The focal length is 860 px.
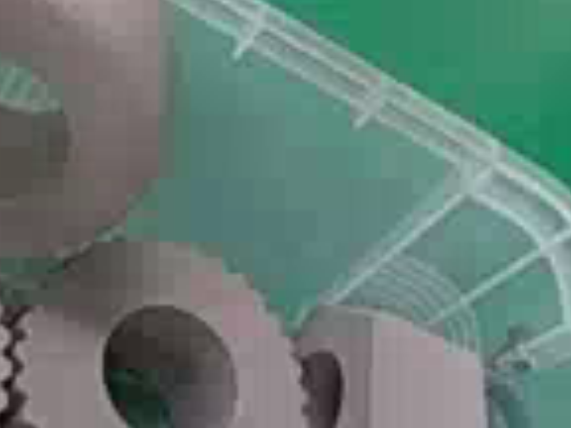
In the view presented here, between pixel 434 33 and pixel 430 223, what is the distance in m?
0.35

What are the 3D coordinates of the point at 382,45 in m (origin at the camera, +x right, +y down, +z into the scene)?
(0.067, -0.118, 0.593)

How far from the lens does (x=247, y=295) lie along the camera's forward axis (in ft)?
1.03

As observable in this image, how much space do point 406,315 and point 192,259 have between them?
0.315 feet

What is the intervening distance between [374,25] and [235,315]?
351 millimetres

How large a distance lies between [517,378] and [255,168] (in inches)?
4.68

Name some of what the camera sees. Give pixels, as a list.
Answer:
- thick gray ring (120, 97)

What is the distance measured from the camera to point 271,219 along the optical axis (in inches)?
12.85

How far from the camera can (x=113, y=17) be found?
21.8 cm

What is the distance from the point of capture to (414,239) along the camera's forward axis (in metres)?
0.33

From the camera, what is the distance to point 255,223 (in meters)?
0.33

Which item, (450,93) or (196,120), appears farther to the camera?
(450,93)

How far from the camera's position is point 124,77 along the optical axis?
0.726 ft

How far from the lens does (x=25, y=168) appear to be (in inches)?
9.98

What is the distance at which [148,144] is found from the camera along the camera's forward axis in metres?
0.24

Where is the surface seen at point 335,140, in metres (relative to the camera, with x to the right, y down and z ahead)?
(0.017, -0.026, 0.297)

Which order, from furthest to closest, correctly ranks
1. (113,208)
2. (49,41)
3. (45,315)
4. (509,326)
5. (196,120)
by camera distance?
(509,326)
(196,120)
(45,315)
(113,208)
(49,41)

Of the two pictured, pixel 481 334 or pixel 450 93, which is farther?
pixel 450 93
